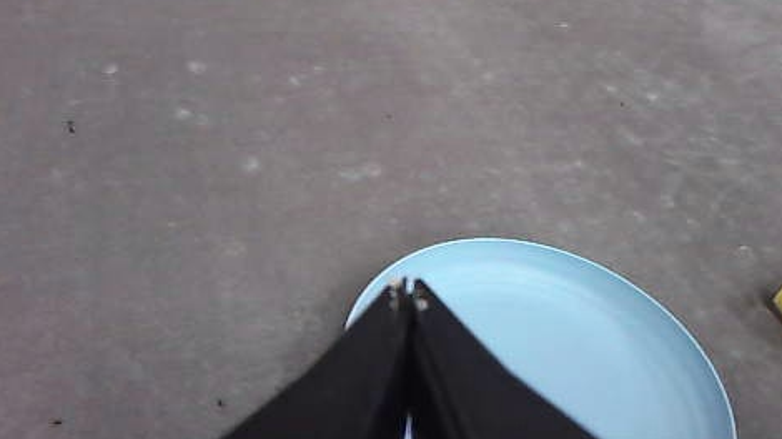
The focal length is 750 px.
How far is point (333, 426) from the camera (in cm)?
8.3
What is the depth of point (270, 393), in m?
0.384
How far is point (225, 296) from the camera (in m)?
0.432
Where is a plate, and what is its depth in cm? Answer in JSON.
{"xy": [606, 355], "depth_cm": 43.7}
